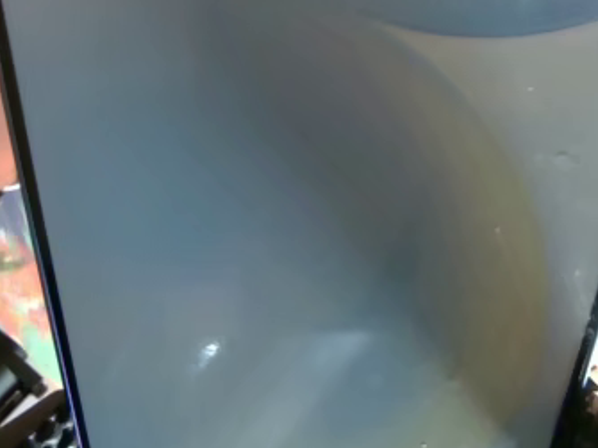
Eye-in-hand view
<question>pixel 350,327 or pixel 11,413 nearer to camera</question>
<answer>Pixel 350,327 sits closer.</answer>
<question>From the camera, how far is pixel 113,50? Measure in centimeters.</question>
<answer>I'd estimate 6.6 cm.</answer>
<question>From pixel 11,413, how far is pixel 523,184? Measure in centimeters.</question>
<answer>About 49.0 cm apart.</answer>
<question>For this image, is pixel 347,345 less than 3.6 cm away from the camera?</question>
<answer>no</answer>
